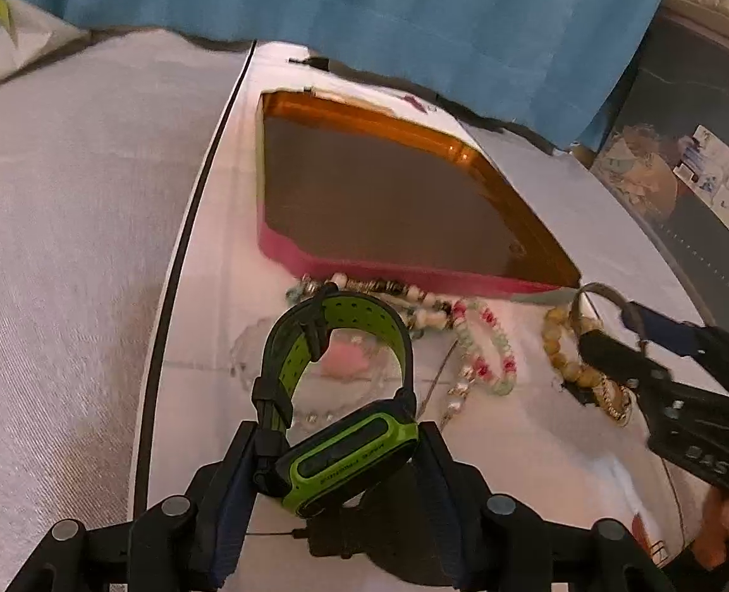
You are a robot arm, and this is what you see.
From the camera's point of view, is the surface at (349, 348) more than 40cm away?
No

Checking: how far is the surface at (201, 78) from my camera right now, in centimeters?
37.4cm

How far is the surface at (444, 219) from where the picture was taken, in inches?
12.0in

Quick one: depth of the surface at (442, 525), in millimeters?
79mm

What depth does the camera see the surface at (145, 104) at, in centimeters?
29.4cm

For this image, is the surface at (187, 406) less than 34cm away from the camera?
Yes

